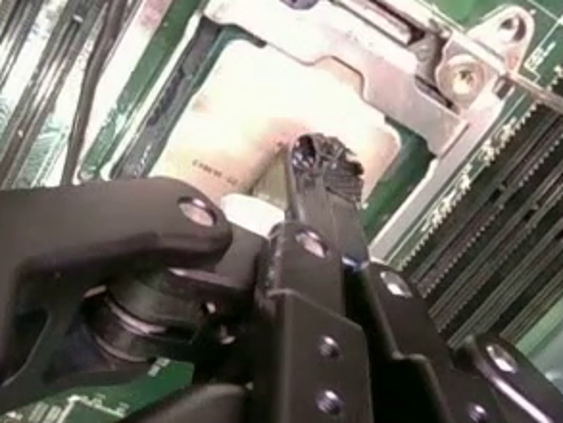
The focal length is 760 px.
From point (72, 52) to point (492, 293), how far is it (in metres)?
0.11

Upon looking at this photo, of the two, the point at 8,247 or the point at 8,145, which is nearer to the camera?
the point at 8,247

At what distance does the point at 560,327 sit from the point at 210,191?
9.9cm

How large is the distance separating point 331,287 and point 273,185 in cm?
4.4

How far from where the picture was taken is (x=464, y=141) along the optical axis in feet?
0.54

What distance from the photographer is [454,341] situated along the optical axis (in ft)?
0.63

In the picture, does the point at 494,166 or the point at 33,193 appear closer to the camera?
the point at 33,193

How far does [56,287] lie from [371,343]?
0.152 ft

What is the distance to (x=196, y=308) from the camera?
0.11 m

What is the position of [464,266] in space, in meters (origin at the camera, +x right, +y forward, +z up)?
(0.043, 0.182, -0.013)

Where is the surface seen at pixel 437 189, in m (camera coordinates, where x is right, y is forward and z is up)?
(0.034, 0.171, 0.005)

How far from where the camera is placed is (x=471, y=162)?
0.556ft

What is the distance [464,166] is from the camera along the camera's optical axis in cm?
17.0

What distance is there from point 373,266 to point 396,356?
0.03 meters

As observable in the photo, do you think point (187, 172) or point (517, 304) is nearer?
point (187, 172)

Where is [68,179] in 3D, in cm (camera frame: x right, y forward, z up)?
(-4.5, 16.0, 0.7)

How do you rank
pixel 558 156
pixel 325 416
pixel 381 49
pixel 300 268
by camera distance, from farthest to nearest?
pixel 558 156 → pixel 381 49 → pixel 300 268 → pixel 325 416

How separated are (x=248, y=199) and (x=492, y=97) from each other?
5.7 cm

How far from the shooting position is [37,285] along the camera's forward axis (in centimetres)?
8.6

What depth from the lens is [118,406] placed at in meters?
0.20

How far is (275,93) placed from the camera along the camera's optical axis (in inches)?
5.90

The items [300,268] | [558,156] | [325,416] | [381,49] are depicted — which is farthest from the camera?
[558,156]

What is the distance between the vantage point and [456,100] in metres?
0.16
